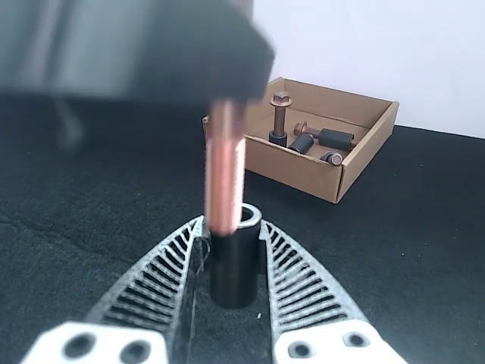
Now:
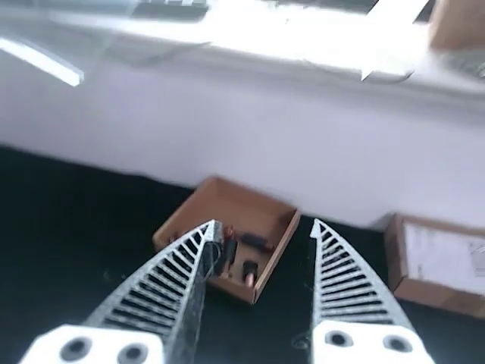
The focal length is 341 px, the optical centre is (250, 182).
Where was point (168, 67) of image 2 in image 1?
out of view
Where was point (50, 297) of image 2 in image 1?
[67, 181]
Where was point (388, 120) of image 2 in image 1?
out of view
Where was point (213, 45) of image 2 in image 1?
out of view
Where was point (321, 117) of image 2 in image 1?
out of view
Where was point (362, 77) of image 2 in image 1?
out of view
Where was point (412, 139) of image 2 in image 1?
out of view
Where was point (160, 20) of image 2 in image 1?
out of view
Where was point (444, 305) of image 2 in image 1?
out of view
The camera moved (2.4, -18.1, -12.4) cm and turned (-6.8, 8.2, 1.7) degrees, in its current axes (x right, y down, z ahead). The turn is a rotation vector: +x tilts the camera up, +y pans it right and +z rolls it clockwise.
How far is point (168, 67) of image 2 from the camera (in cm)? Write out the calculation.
Same point in image 1: out of view, so can't triangulate
Depth by eye ≈ 47.4 cm
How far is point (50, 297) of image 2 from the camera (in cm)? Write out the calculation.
Same point in image 1: (67, 181)
Lens distortion: small
With the camera's turn undone = (67, 181) rotated by (6.8, -8.2, -1.7) degrees = (-4, 145)
Disparity in y = 145 − 297 = -152 px
Pixels from centre = 145 − 182 = -37 px
Depth = (focal length × move down − pixels from centre × move ahead) / disparity = (341 × (-18.1) − (-37) × (-12.4)) / (-152) = (-6172.1 − 458.8) / (-152) = -6630.9 / (-152) = 43.6 cm
